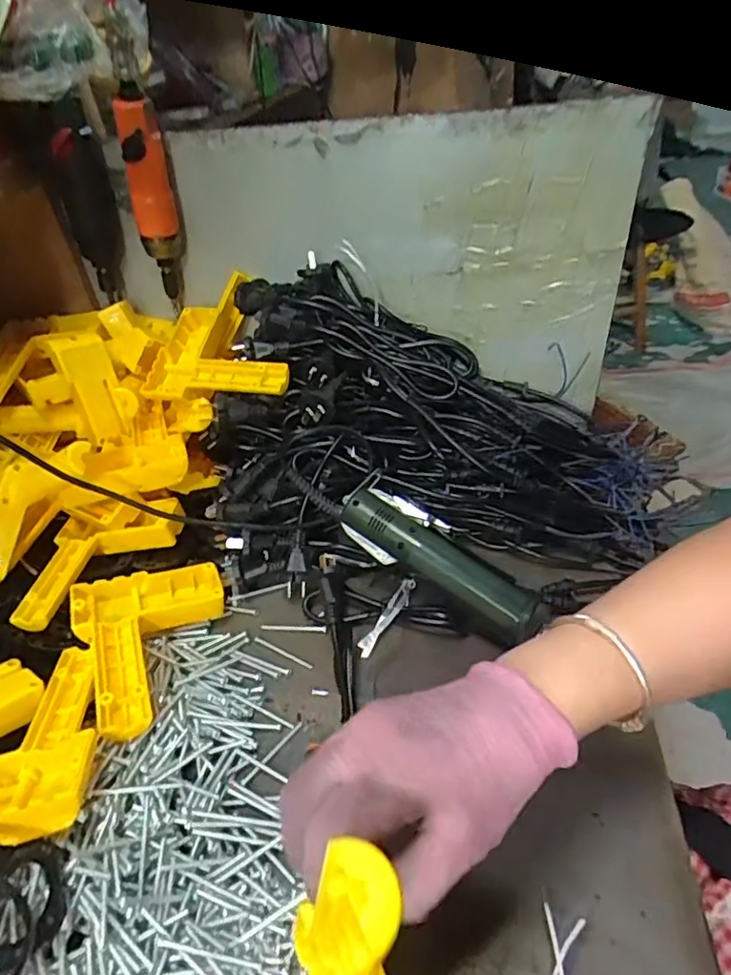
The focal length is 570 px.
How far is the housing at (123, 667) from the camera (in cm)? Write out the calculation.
Opposite edges: (135, 572), (135, 738)
Physical size across the line of sight ≈ 12.8 cm
Size in the image = 738 - 572 = 166 px
Distance = focal length × physical size / size in the image = 570 × 12.8 / 166 = 44.0 cm
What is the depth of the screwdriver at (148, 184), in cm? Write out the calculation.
Opposite edges: (130, 81), (178, 314)
Physical size across the line of sight ≈ 24.1 cm
Size in the image = √((178 - 130)² + (314 - 81)²) = 238 px
Distance = focal length × physical size / size in the image = 570 × 24.1 / 238 = 57.7 cm
